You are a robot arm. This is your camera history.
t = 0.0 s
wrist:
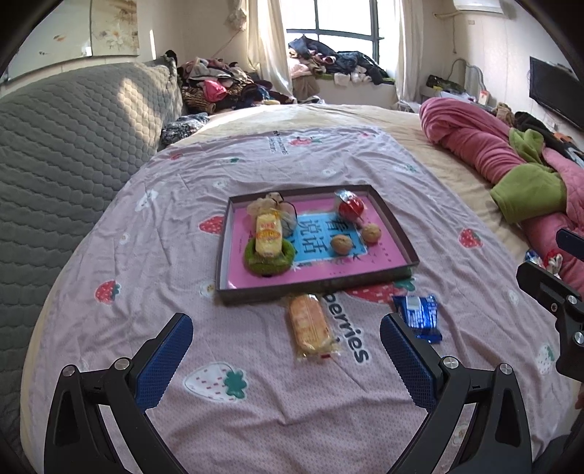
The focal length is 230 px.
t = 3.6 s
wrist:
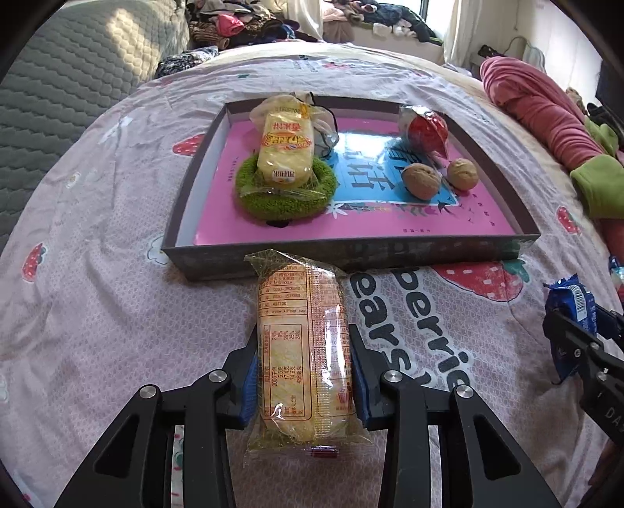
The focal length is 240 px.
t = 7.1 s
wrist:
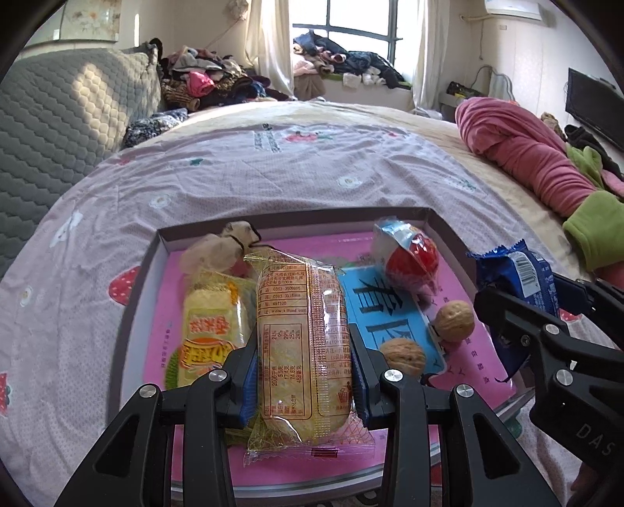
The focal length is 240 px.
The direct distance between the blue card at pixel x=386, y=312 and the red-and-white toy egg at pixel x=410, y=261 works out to 0.047 m.
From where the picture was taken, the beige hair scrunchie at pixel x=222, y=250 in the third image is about 0.167 m away.
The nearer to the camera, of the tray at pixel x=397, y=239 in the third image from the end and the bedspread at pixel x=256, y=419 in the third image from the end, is the bedspread.
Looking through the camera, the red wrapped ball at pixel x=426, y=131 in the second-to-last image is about 0.194 m away.
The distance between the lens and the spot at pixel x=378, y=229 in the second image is 0.171 m.
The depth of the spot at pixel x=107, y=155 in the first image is 0.586 m.
